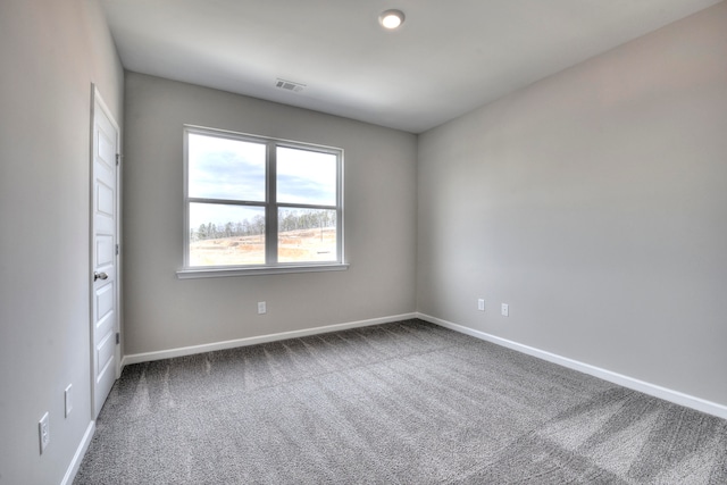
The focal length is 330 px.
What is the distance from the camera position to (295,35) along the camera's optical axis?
2.46 meters

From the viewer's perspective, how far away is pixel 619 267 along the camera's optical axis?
2.61 meters

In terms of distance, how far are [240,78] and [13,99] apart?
2.26 metres

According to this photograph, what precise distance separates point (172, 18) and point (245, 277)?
2.28 metres

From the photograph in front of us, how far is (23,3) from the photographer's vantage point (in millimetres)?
1174

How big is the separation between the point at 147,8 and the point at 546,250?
3714 mm

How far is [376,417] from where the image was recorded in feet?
7.01

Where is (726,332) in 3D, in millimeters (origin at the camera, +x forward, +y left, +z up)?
(2111, -2349, -581)

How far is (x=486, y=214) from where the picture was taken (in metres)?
3.71

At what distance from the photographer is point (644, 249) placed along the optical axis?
8.11 ft

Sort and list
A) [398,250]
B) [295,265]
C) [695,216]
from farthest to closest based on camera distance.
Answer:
[398,250] > [295,265] > [695,216]

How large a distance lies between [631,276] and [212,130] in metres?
3.97

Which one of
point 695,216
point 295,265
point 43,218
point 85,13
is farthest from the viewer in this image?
point 295,265

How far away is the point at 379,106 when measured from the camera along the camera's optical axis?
12.3 ft

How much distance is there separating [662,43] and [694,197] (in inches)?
45.1

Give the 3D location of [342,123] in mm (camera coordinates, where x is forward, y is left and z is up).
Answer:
(4098, 264, 1498)

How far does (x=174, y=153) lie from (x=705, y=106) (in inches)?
166

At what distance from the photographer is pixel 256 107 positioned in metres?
3.53

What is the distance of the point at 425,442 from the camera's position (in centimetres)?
187

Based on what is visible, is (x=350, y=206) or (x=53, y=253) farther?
(x=350, y=206)

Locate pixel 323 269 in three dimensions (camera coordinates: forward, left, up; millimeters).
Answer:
(3947, 488, -330)

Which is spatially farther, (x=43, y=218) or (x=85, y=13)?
(x=85, y=13)

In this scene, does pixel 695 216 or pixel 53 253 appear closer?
pixel 53 253
